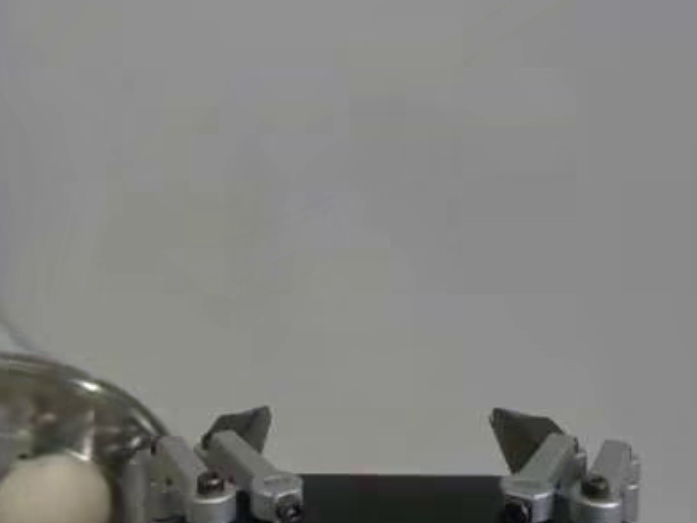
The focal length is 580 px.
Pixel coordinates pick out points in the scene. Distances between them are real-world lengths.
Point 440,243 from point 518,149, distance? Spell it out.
nine centimetres
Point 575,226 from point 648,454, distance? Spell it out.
sixteen centimetres
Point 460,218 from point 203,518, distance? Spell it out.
thirty-four centimetres
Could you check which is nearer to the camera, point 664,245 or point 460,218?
point 664,245
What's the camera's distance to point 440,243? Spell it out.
forty-five centimetres
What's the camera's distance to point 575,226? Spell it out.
thirty-nine centimetres
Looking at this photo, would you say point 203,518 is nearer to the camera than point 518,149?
yes
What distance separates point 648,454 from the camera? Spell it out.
thirty-eight centimetres
